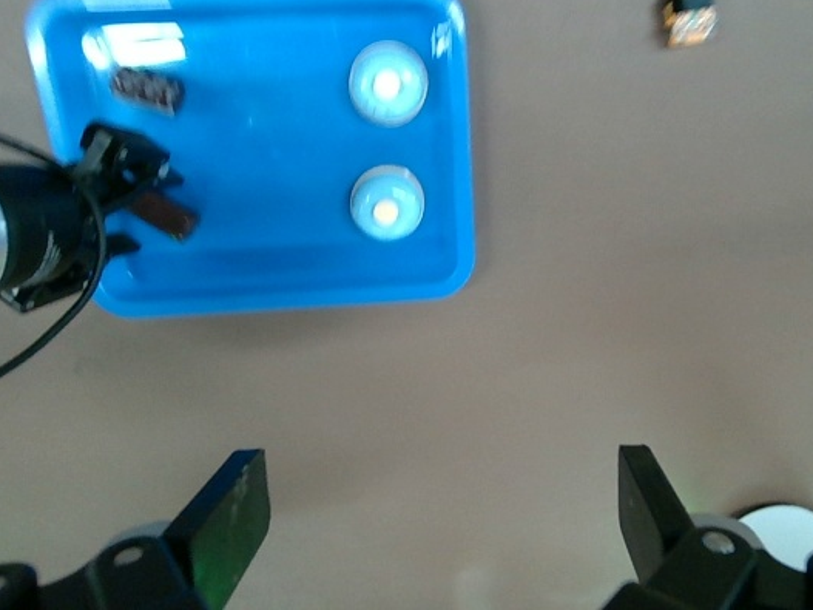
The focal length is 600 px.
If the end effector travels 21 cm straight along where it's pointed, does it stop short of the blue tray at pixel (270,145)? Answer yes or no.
Yes.
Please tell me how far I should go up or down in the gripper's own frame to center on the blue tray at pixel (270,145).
Up 10.1 cm.
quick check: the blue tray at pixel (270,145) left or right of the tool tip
Left.
